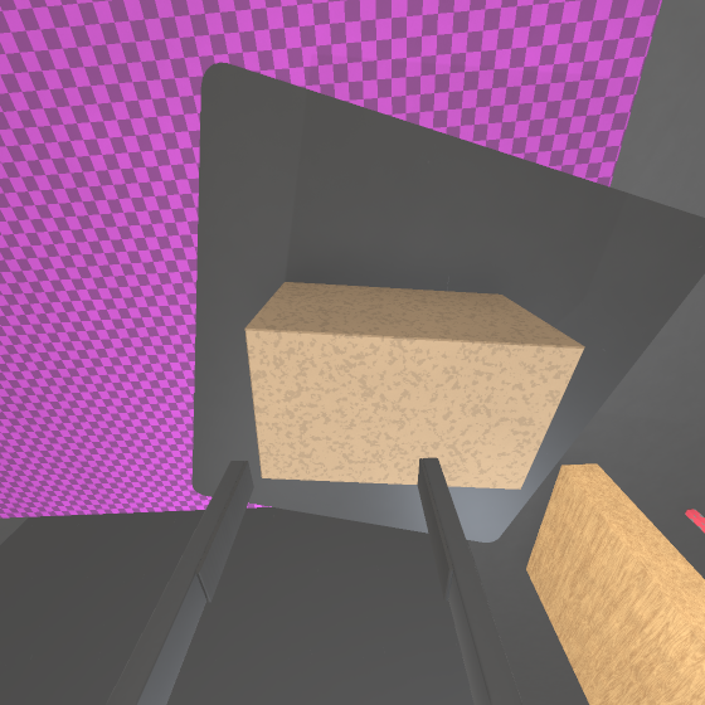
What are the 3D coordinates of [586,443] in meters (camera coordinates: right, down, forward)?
(0.952, 0.372, 1.222)

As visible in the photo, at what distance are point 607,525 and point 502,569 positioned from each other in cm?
82.8

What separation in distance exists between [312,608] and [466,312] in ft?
1.943

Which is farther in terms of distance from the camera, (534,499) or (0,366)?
(534,499)

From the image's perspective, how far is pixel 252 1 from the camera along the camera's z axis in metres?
0.170

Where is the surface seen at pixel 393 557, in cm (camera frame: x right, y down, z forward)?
(8.0, 40.2, 58.9)

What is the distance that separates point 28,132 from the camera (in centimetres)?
19.7

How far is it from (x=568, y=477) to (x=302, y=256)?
1486 millimetres

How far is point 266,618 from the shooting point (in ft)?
1.686

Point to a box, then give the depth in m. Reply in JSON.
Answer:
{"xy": [403, 384], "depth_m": 0.166}

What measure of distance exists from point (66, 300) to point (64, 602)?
663mm

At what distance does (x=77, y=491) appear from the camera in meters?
0.353

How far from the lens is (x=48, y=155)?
20.3 centimetres

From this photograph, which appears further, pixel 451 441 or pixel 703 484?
pixel 703 484

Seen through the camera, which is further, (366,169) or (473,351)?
(366,169)

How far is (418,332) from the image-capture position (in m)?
0.160

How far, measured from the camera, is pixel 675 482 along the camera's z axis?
1323 millimetres

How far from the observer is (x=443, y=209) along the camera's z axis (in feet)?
0.710
